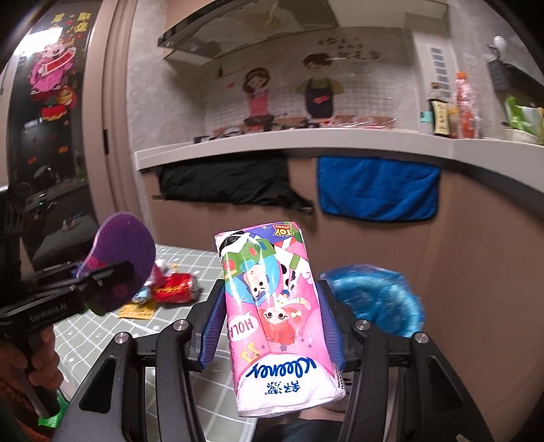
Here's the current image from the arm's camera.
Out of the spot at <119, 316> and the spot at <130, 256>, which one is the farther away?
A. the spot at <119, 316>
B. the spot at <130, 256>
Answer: A
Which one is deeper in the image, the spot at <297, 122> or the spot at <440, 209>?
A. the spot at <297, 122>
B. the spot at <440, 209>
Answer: A
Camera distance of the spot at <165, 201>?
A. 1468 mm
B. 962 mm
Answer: B
